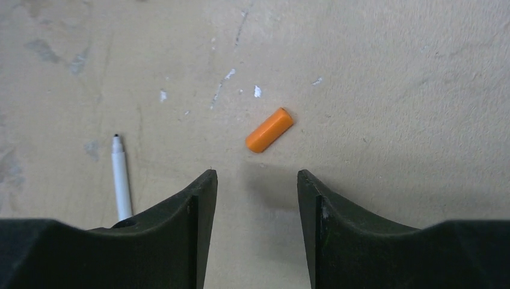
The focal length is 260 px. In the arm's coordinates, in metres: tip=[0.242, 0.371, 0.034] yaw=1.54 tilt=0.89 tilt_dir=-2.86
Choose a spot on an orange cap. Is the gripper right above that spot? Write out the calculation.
Orange cap: pixel (278, 123)
Going straight down, the gripper lands at: (267, 171)
Error right in the picture ≈ 0.011 m
Error up in the picture ≈ 0.030 m
Picture right, in the arm's axes = (cos(yaw), sin(yaw)) = (cos(1.54), sin(1.54)) = (0.031, 1.000)
Picture up, in the arm's axes = (-sin(yaw), cos(yaw)) = (-1.000, 0.031)
Move = error right × picture right + error up × picture up = 0.011 × (0.031, 1.000) + 0.030 × (-1.000, 0.031) = (-0.030, 0.012) m
New position = tip + move = (0.242, 0.371) + (-0.030, 0.012) = (0.212, 0.383) m
Distance to move = √((-0.030)² + 0.012²) = 0.032 m
Lined up (within 0.02 m)? 0.032 ≥ 0.02, so no
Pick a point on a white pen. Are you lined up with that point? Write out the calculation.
White pen: pixel (124, 211)
Going straight down, the gripper lands at: (267, 171)
Error right in the picture ≈ -0.119 m
Error up in the picture ≈ -0.038 m
Picture right, in the arm's axes = (cos(yaw), sin(yaw)) = (cos(1.54), sin(1.54)) = (0.031, 1.000)
Picture up, in the arm's axes = (-sin(yaw), cos(yaw)) = (-1.000, 0.031)
Move = error right × picture right + error up × picture up = -0.119 × (0.031, 1.000) + (-0.038) × (-1.000, 0.031) = (0.034, -0.120) m
New position = tip + move = (0.242, 0.371) + (0.034, -0.120) = (0.276, 0.251) m
Distance to move = √(0.034² + (-0.120)²) = 0.125 m
Lined up (within 0.02 m)? 0.125 ≥ 0.02, so no
